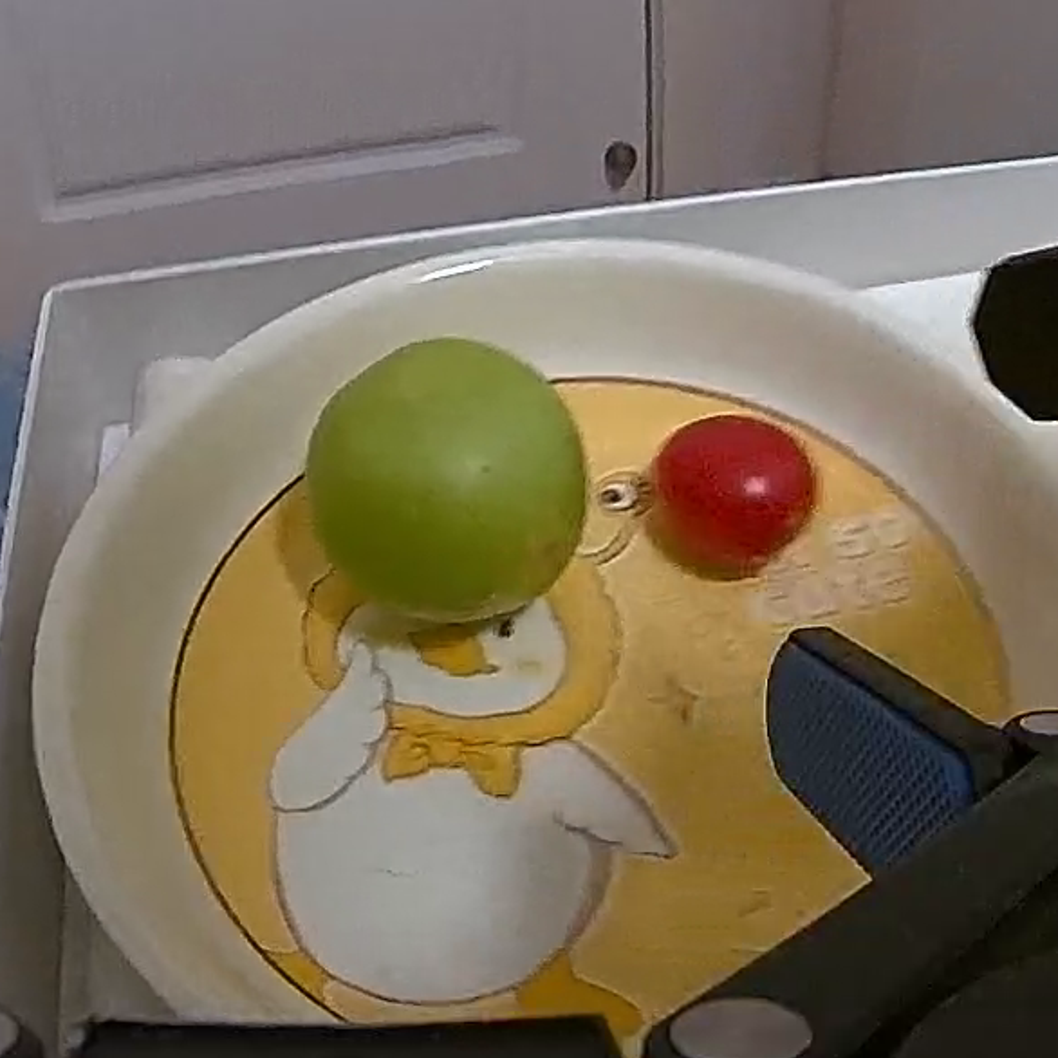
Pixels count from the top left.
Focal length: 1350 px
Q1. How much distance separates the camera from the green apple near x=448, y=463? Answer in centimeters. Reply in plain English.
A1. The estimated depth of the green apple near x=448, y=463 from the camera is 23.9 cm.

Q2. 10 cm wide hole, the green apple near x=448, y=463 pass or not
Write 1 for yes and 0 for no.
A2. 1

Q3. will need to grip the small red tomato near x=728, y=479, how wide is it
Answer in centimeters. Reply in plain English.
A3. The estimated width of the small red tomato near x=728, y=479 is 3.3 cm.

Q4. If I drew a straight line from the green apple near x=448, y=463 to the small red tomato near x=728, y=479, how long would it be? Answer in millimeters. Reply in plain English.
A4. A straight line from the green apple near x=448, y=463 to the small red tomato near x=728, y=479 would be 61 mm long.

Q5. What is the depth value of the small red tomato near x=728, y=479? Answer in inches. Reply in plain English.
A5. The camera sees the small red tomato near x=728, y=479 at a depth of 10.2 in.

